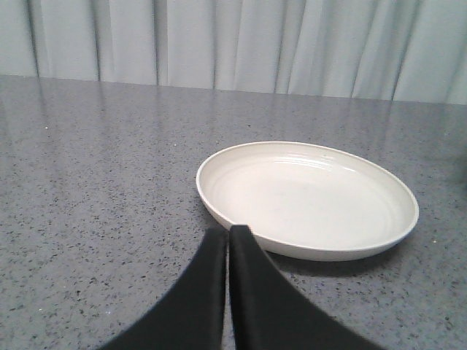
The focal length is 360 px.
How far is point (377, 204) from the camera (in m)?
0.341
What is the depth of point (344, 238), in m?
0.298
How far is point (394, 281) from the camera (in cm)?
26.4
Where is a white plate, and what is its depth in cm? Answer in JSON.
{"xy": [314, 202], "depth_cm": 34.6}
